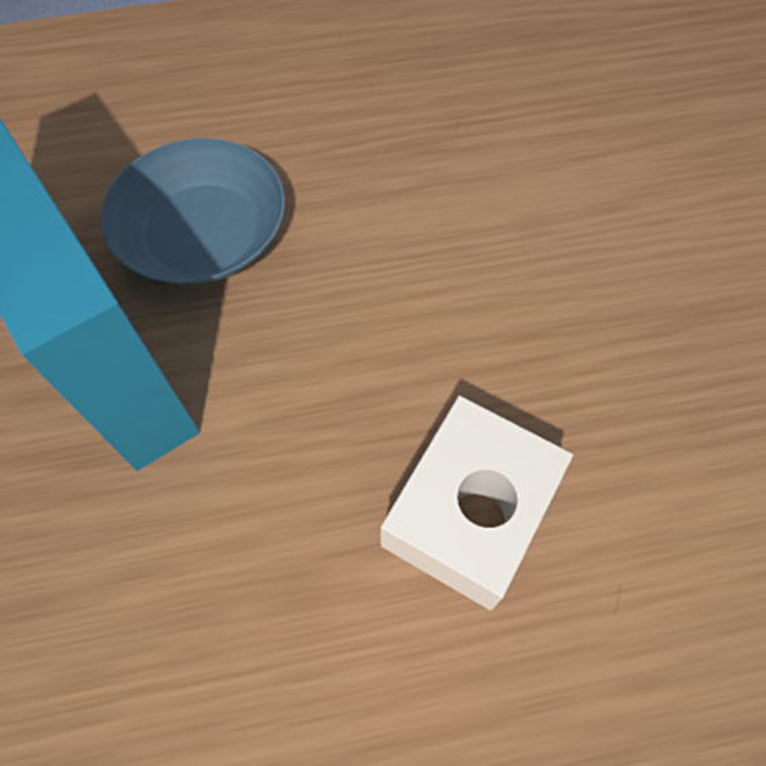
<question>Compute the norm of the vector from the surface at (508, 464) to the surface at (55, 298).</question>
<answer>0.195 meters</answer>
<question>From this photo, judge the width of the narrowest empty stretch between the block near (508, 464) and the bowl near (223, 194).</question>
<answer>0.136 meters</answer>
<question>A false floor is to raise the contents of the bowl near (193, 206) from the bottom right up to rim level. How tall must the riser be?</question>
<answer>0.019 meters</answer>
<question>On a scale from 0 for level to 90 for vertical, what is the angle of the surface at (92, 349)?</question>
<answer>90°</answer>
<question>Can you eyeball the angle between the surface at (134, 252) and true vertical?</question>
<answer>49°</answer>
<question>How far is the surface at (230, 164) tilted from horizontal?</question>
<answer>45°</answer>
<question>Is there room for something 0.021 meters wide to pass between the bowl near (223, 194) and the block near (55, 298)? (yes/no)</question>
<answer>no</answer>
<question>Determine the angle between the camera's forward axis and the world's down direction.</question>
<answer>26°</answer>
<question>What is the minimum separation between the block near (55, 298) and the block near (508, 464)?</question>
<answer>0.109 meters</answer>
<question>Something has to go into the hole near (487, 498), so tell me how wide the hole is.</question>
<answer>0.026 meters</answer>
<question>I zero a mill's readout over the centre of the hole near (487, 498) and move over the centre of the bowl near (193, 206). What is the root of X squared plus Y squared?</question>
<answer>0.228 meters</answer>
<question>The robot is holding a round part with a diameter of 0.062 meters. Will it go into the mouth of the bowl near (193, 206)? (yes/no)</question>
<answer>yes</answer>
